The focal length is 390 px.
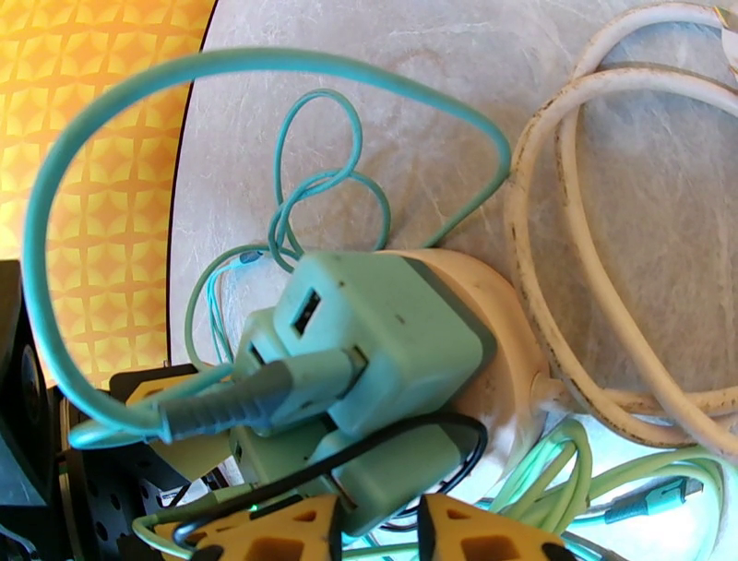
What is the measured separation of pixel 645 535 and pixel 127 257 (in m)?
0.61

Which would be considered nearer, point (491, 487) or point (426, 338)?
point (426, 338)

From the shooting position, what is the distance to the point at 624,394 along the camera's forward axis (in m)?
0.10

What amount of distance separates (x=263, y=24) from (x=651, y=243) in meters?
0.32

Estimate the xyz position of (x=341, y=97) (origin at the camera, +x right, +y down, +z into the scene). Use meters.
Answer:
(-0.021, -0.105, 0.179)

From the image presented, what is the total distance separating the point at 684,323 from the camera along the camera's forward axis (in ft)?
0.29

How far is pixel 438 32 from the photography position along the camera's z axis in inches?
5.33

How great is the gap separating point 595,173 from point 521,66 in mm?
49

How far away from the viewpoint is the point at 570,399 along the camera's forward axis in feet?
0.34

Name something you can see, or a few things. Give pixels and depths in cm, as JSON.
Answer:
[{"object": "side plug", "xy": [397, 466], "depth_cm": 9.1}]

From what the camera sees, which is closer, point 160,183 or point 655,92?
point 655,92

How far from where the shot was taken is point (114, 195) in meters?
0.41

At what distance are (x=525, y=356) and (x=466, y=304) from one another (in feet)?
0.08

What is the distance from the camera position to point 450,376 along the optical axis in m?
0.09

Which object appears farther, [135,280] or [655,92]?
[135,280]

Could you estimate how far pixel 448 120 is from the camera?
140mm

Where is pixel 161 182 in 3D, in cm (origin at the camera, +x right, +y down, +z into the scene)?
(-30.9, -16.7, 45.8)

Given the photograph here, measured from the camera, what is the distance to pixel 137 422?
2.44 inches
